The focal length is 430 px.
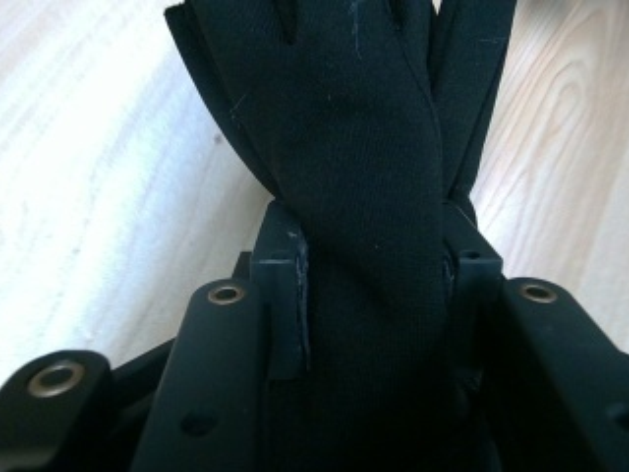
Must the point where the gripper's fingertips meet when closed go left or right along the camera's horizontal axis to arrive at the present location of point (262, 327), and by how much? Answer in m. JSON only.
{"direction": "left", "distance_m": 0.023}

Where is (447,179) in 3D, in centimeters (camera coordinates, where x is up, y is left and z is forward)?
(1.5, -3.5, 11.0)

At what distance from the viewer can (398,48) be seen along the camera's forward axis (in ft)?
0.284

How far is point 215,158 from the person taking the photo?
0.527 ft

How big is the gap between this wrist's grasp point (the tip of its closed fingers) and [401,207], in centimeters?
2.8

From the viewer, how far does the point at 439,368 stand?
3.32 inches

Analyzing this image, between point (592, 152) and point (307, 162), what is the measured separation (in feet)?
0.538

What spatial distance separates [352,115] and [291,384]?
0.190ft

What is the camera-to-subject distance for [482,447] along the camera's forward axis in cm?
8.5

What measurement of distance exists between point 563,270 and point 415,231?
0.396 feet

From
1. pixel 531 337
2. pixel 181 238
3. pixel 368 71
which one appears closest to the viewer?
pixel 531 337

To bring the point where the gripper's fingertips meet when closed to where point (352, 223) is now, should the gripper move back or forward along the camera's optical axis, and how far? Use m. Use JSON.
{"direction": "back", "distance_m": 0.025}

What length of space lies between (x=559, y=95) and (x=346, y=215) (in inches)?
6.50

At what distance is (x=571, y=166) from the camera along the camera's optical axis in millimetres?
185

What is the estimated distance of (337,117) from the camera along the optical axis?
0.286 ft

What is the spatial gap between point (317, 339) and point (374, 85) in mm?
53

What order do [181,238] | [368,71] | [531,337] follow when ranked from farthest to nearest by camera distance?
[181,238] → [368,71] → [531,337]

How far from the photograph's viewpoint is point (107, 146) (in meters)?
0.156

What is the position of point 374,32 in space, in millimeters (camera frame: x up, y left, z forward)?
(40, -12, 84)

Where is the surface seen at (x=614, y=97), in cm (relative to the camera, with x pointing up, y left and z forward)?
(6.7, -14.5, 20.0)

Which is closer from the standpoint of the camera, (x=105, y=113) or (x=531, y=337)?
(x=531, y=337)

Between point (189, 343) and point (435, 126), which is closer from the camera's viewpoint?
point (189, 343)

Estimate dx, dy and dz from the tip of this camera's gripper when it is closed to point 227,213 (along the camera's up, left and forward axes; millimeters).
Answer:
(10, 46, 45)

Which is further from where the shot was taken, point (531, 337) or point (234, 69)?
point (234, 69)

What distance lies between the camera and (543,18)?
206 mm

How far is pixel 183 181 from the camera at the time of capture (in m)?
0.156

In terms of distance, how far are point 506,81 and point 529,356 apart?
0.166 m
